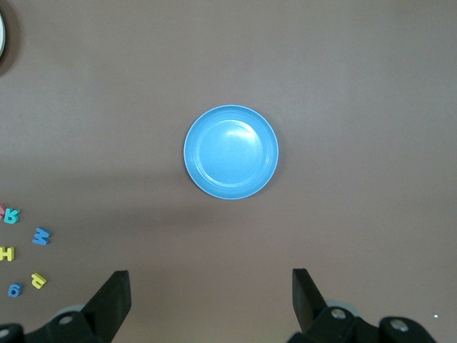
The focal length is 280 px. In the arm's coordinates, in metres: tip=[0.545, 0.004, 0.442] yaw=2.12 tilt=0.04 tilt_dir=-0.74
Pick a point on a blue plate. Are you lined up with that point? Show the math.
Blue plate: at (230, 146)
Where the gripper would land: (231, 174)
Error right in the image ≈ 0.000 m
Error up in the image ≈ 0.062 m
Image right, in the arm's axes = (cos(yaw), sin(yaw)) = (cos(2.12), sin(2.12)) = (-0.522, 0.853)
Image up, in the arm's axes = (-sin(yaw), cos(yaw)) = (-0.853, -0.522)
Move = error right × image right + error up × image up = 0.000 × (-0.522, 0.853) + 0.062 × (-0.853, -0.522) = (-0.053, -0.032) m
New position = tip + move = (0.545, 0.004) + (-0.053, -0.032) = (0.492, -0.028) m
Length of the move = √((-0.053)² + (-0.032)²) = 0.062 m
Lined up (within 0.02 m)? 0.062 ≥ 0.02, so no
